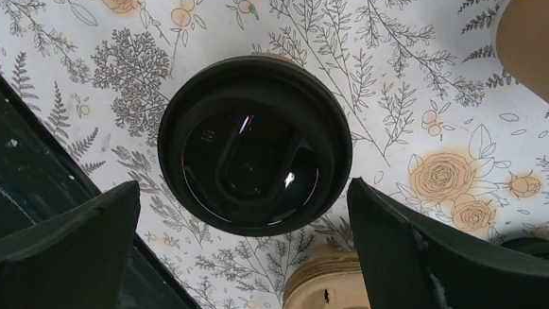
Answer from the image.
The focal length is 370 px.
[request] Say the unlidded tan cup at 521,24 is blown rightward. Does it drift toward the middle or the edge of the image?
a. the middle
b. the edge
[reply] b.
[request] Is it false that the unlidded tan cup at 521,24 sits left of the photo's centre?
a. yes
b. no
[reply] a.
